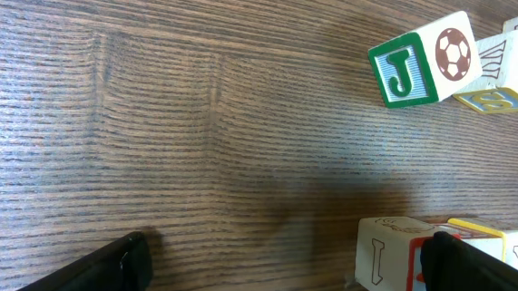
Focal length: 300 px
Query: Still short of the pale figure cube near (x=504, y=92) after the jaws advance 0.1m straight ahead?
Result: nope
Query: sideways and vertical correction to aim the gripper at the pale figure cube near (x=504, y=92)? (Unit: m) Leave out the unit. Positive means left and up.
Result: [-0.103, +0.033]
